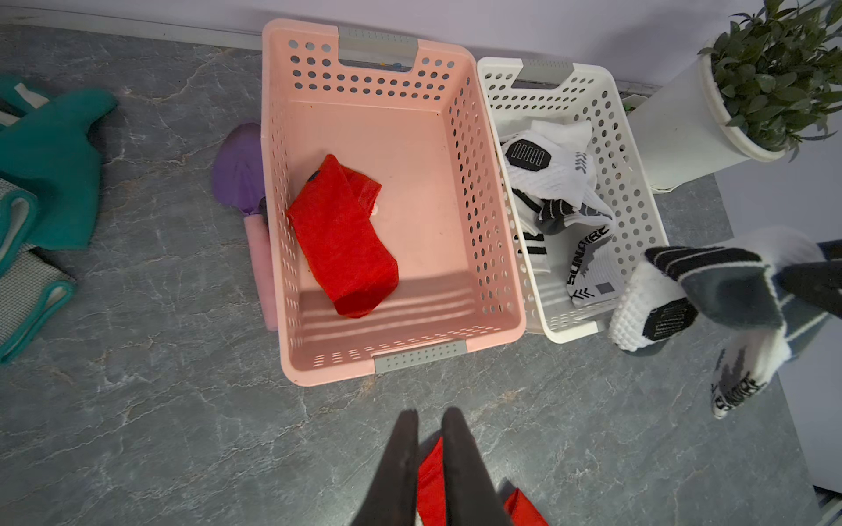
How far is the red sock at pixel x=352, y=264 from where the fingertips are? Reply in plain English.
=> 22.5 centimetres, roughly.
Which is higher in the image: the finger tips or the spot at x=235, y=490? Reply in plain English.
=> In the image, the finger tips appear higher than the spot at x=235, y=490.
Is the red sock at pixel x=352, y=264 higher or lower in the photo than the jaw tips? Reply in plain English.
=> In the photo, the red sock at pixel x=352, y=264 appears higher than the jaw tips.
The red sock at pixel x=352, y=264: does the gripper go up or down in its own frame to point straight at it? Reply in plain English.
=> Shift down.
